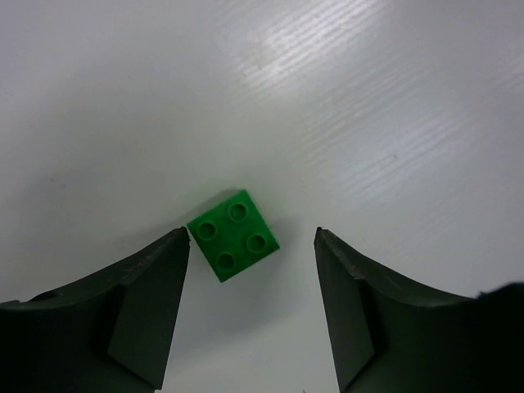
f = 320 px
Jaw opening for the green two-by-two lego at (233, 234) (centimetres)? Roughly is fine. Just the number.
3
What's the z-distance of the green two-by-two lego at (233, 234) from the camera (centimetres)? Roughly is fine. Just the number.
15
